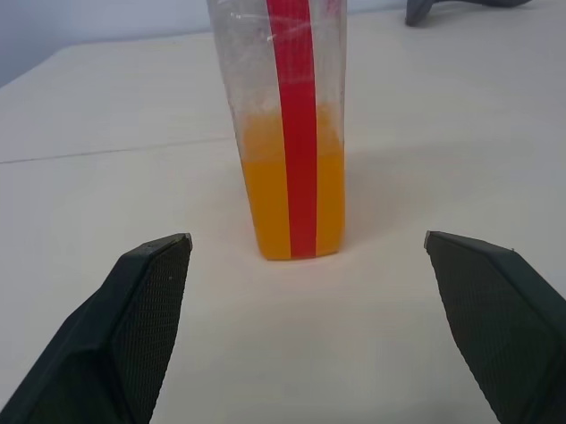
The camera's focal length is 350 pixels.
When the surface at x=368, y=249 and the surface at x=116, y=287 are compared by distance to the camera, the closer is the surface at x=116, y=287.
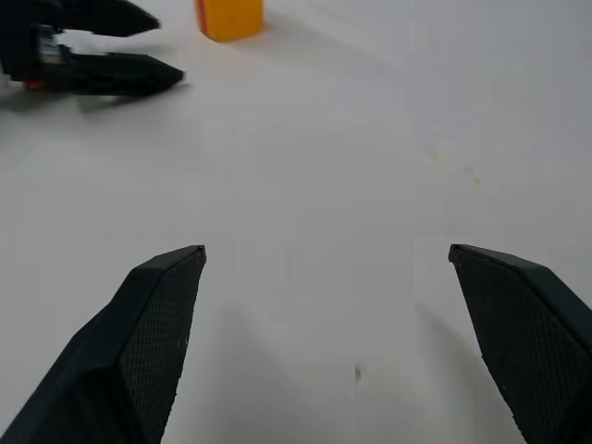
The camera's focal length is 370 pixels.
When the surface at x=363, y=392 and the surface at x=548, y=303 are compared by distance to the camera, the closer is the surface at x=548, y=303.
